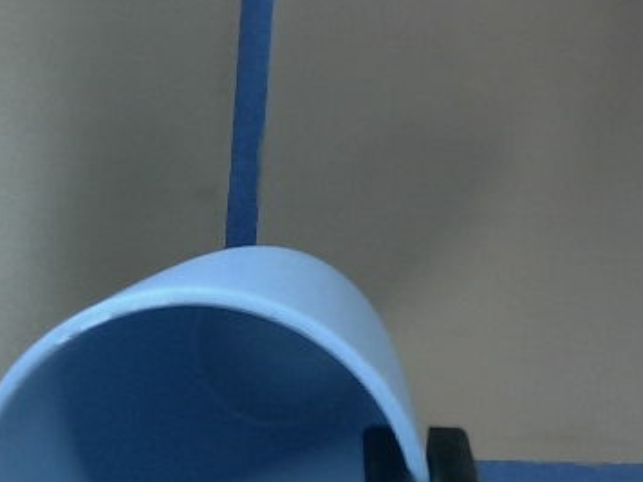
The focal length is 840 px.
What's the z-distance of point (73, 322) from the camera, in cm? 14.7 centimeters.
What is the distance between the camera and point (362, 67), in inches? 10.3 inches.
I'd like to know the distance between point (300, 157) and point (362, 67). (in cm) 3.5 centimeters.
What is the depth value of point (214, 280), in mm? 164 millimeters.
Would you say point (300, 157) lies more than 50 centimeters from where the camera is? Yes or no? No.
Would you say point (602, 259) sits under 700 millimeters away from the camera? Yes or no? Yes.
